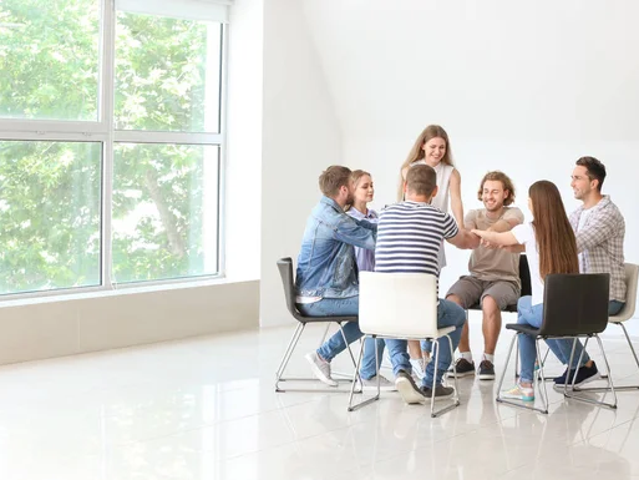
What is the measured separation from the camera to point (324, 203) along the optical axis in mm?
5907

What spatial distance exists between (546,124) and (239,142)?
2.29 metres

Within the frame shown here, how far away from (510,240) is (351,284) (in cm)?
85

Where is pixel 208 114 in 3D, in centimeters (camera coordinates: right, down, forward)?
(-84, -95, 853)

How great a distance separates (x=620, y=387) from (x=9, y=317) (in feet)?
11.8

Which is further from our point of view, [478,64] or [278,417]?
[478,64]

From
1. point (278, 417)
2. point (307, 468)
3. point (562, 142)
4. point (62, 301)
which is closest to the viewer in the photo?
point (307, 468)

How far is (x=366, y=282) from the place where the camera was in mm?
5461

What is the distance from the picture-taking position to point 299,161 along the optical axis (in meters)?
8.73

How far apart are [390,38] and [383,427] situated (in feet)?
12.9

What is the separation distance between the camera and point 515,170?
28.4 feet

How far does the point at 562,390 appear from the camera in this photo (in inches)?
243

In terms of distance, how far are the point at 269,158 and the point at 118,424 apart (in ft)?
11.9

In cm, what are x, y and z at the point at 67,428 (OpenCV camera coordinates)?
(-114, 85, 511)

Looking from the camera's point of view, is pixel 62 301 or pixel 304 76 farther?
pixel 304 76

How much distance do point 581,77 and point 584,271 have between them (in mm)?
2247

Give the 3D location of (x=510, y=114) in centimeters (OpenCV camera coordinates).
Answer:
(142, -94, 845)

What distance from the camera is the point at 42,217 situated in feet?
24.2

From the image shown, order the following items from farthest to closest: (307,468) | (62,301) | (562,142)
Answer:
1. (562,142)
2. (62,301)
3. (307,468)

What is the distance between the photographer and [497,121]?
8562 mm

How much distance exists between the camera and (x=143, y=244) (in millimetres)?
8098

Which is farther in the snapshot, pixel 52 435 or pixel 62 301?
pixel 62 301

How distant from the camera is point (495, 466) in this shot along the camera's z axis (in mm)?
4555
